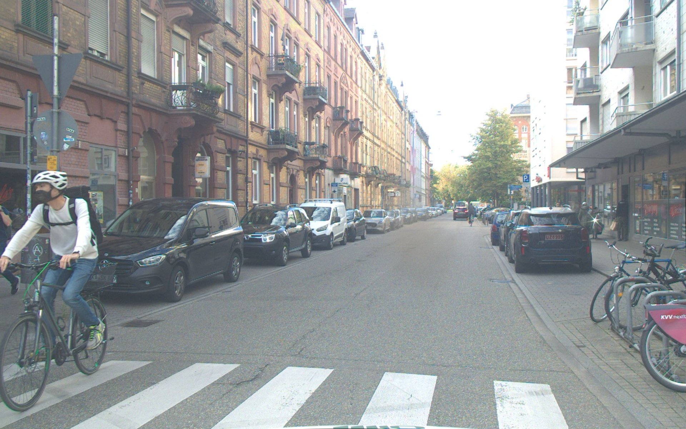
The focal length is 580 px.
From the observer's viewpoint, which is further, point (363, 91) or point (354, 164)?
point (363, 91)

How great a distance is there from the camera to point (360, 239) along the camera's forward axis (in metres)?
29.1

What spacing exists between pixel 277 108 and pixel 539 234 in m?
19.7

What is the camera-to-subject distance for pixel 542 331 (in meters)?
7.49

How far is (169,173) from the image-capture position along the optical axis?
63.5ft

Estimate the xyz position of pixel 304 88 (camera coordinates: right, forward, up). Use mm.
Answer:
(-2730, 35652, 7246)

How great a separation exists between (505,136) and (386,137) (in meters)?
14.4

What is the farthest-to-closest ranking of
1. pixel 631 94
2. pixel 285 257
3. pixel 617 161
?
pixel 617 161
pixel 631 94
pixel 285 257

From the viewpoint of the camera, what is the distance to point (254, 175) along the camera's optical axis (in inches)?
1098

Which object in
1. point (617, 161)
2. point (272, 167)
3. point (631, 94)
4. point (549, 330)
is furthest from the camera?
point (272, 167)

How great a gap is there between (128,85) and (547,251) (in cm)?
1262

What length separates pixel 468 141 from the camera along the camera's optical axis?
69185mm

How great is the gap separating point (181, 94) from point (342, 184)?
23453 mm

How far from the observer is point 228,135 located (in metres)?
24.3

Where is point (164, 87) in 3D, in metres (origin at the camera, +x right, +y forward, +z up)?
(-6.07, 18.96, 3.86)

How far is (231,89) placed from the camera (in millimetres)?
25387

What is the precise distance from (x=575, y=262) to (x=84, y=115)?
13202 millimetres

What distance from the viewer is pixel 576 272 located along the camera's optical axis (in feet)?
46.0

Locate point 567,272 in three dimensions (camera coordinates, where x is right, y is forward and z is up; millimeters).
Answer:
(5361, 14098, -1432)

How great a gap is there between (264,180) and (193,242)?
1791 cm

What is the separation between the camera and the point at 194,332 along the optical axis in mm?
7705

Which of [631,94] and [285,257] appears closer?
[285,257]

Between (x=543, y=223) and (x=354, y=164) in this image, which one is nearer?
(x=543, y=223)
